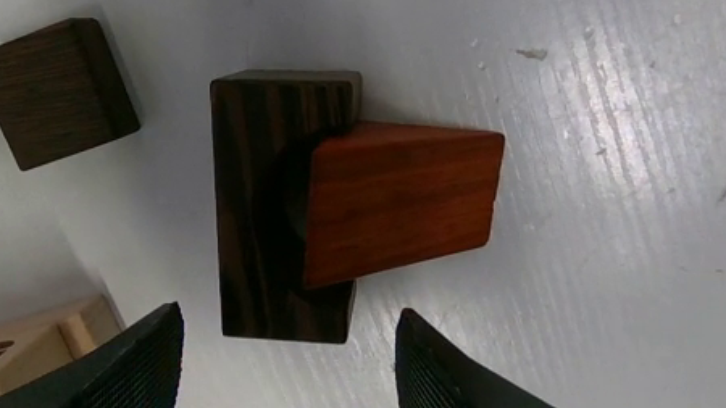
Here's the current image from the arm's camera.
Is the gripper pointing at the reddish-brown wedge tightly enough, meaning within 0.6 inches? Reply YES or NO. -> NO
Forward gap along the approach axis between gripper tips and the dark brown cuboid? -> 0.5 inches
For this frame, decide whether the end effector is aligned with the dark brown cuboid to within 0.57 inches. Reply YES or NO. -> NO
